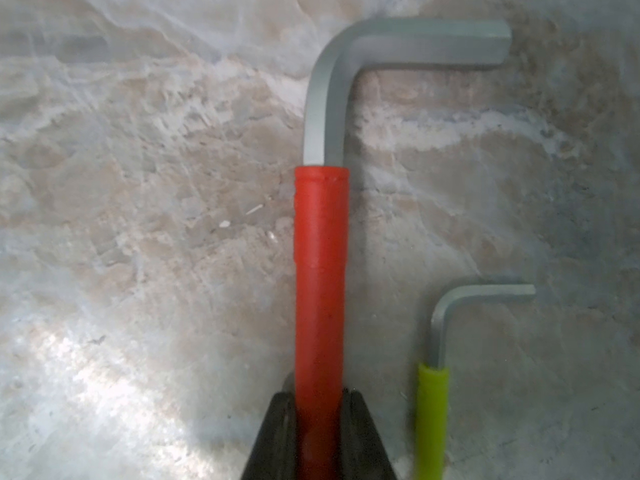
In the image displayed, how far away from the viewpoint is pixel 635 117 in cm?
10.0

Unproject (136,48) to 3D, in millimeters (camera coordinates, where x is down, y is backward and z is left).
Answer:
(-43, -78, 45)

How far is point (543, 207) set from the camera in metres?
0.10

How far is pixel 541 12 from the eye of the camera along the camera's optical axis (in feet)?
0.30

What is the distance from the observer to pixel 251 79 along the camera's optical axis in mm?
83

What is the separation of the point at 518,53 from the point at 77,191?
12.0cm

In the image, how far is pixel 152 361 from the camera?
3.55 inches

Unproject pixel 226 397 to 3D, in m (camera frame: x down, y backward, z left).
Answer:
(0.040, -0.095, 0.026)

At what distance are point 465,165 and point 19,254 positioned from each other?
117 millimetres

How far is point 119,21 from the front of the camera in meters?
0.08

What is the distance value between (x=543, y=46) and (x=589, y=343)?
0.276 feet

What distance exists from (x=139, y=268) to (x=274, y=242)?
35 mm

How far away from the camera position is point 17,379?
0.09 m

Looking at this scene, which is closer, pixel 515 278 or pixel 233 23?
pixel 233 23

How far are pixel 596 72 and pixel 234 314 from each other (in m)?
0.12

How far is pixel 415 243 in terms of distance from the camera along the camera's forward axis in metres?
0.10

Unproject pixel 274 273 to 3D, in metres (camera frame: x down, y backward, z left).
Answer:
(0.008, -0.091, 0.012)

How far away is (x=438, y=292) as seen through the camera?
99 mm

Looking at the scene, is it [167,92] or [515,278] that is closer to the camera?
[167,92]

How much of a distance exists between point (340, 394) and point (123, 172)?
0.247ft
